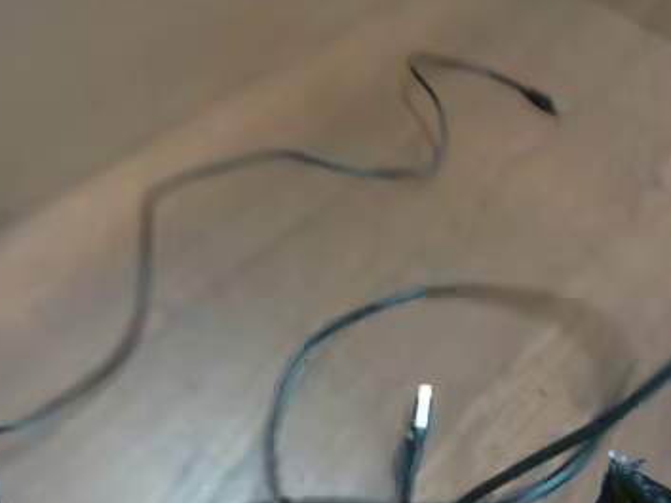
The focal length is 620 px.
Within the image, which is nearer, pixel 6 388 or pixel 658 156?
pixel 6 388

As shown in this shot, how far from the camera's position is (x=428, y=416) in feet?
1.475

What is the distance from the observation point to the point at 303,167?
23.01 inches

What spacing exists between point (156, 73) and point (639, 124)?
512 millimetres

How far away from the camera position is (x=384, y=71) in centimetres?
69.1

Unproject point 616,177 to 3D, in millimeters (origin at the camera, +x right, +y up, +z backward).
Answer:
(282, 74, -636)

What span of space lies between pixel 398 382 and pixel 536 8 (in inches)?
22.79

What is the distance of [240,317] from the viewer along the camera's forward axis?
0.477 metres

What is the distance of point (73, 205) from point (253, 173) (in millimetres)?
161

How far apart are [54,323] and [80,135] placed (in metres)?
0.162

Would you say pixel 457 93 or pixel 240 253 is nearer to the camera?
pixel 240 253

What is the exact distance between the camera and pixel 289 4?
0.626m

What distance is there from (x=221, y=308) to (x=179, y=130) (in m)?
0.206

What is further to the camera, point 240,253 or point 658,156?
point 658,156

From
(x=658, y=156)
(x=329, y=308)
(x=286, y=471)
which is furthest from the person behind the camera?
(x=658, y=156)

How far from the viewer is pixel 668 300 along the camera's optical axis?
0.547 m

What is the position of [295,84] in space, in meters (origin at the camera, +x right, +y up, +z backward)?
(-0.043, 0.176, -0.657)

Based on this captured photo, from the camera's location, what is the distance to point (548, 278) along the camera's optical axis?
1.786ft

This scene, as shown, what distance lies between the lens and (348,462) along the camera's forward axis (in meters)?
0.420

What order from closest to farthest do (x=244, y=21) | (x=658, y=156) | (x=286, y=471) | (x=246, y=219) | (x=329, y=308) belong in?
(x=286, y=471) → (x=329, y=308) → (x=246, y=219) → (x=244, y=21) → (x=658, y=156)

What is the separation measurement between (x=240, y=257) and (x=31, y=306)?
166mm

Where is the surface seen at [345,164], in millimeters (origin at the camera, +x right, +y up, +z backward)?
(8, 83, -594)

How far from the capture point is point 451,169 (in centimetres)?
61.0
